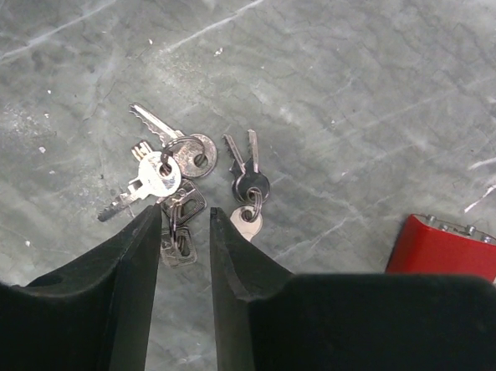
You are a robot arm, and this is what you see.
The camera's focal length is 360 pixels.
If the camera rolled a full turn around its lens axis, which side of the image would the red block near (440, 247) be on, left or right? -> Right
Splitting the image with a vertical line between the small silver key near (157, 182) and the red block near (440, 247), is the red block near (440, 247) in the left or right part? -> Right
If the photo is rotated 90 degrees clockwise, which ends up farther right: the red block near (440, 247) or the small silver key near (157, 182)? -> The small silver key
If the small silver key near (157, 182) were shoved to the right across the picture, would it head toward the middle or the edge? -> The middle
